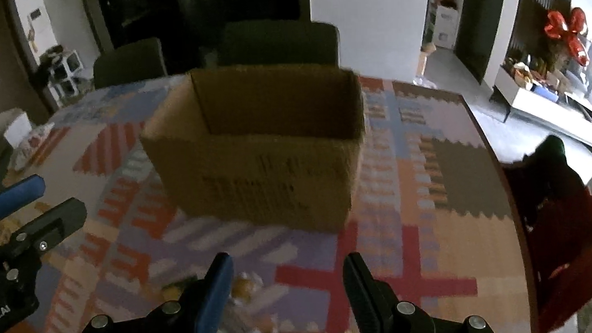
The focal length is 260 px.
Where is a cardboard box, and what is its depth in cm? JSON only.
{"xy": [259, 143], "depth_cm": 21.6}
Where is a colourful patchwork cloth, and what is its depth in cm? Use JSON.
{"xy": [431, 226], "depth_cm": 31.3}
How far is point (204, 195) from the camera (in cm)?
30.2
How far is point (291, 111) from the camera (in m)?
0.351
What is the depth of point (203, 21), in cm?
128.4
